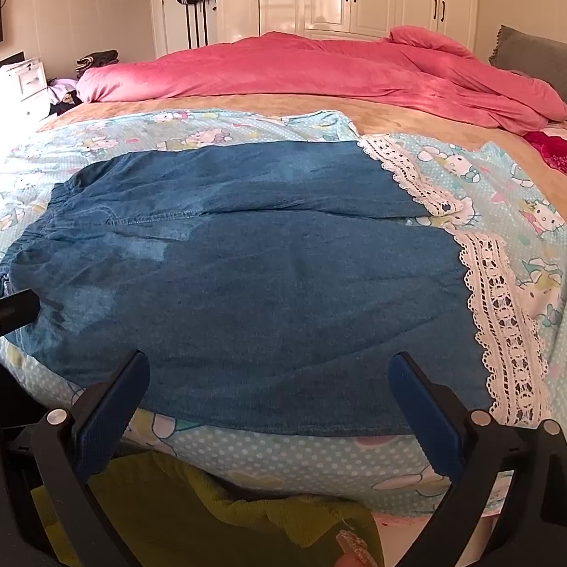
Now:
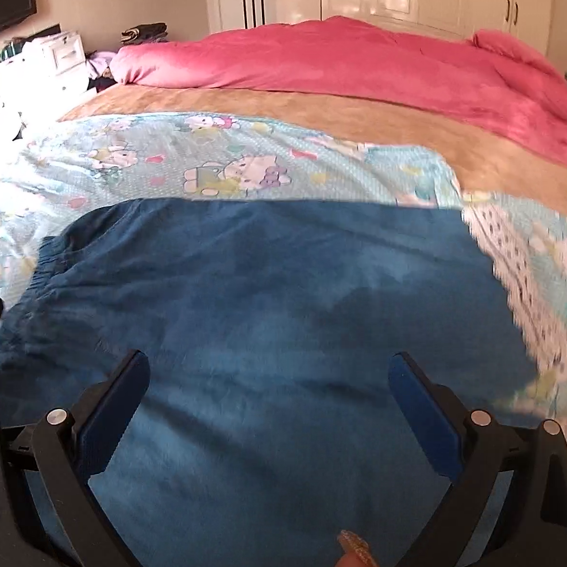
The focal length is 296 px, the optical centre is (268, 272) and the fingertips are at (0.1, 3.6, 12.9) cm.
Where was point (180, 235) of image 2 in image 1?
[159, 165]
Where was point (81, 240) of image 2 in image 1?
[85, 181]
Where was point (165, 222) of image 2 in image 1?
[148, 161]
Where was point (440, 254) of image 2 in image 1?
[339, 161]
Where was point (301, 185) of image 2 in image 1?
[239, 139]
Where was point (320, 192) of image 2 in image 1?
[252, 141]
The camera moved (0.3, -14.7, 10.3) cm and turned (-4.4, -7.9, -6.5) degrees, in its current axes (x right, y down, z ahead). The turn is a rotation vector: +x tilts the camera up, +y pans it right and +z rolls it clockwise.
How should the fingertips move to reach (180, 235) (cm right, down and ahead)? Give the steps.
Match in image 1: (159, 165)
Lens distortion: too large to triangulate
Depth by eye ≈ 25.0 cm
Right of the camera ≈ -7.8 cm
Down from the camera ≈ -3.3 cm
From the fingertips = (right, down, depth) - fingertips = (-7.8, -3.3, 25.0) - (0.1, 3.6, 12.9) = (-7.9, -6.9, 12.1) cm
Would closing now pinch that exact spot? no
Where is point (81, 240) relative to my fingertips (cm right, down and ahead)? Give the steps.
Match in image 1: (85, 181)
Lens distortion: too large to triangulate
Depth by eye ≈ 25.3 cm
Right of the camera ≈ -18.8 cm
Down from the camera ≈ -3.2 cm
From the fingertips = (right, down, depth) - fingertips = (-18.8, -3.2, 25.3) - (0.1, 3.6, 12.9) = (-18.9, -6.8, 12.4) cm
Would closing now pinch that exact spot? no
